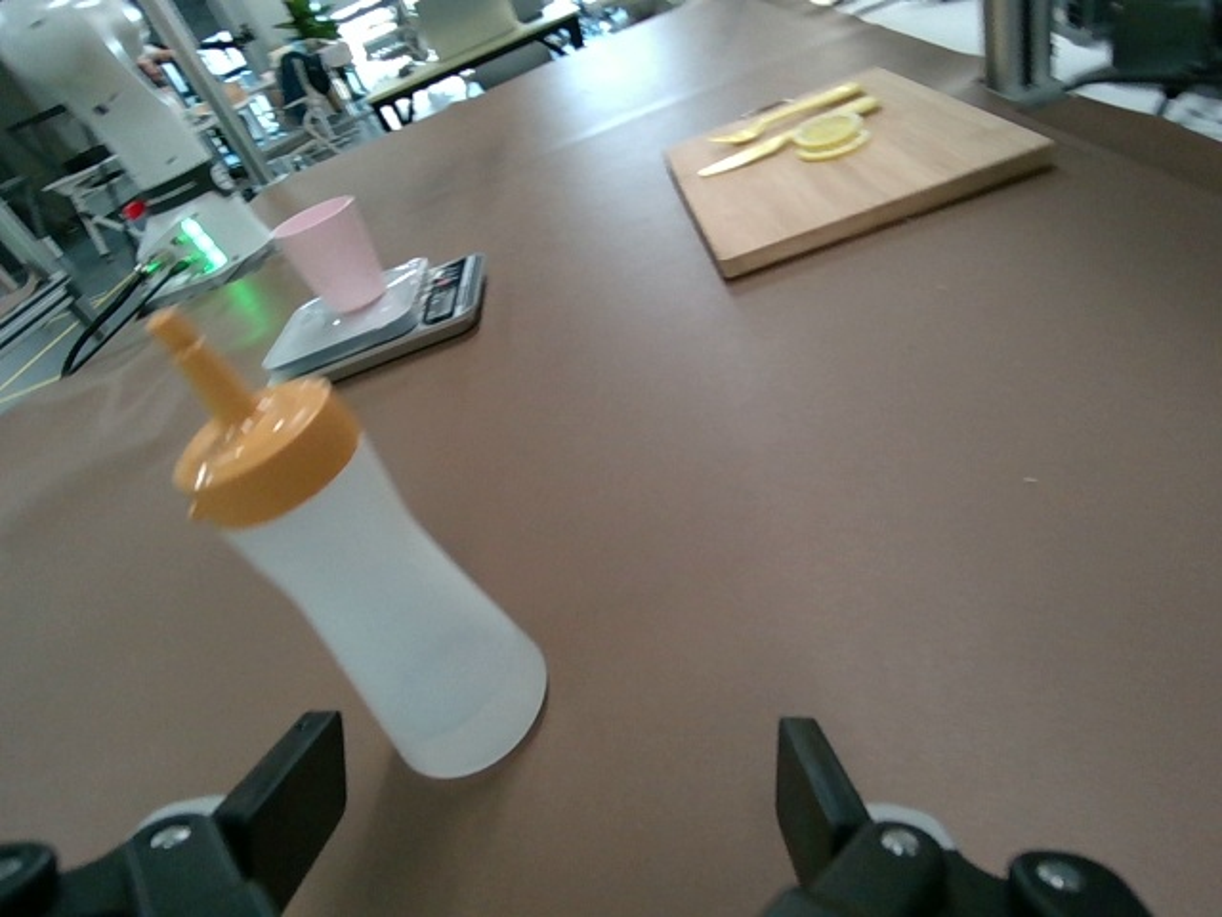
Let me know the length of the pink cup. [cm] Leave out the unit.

10.6

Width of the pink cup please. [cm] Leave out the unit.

6.7

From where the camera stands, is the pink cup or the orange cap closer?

orange cap

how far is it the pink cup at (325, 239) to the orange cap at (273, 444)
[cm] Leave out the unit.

48.3

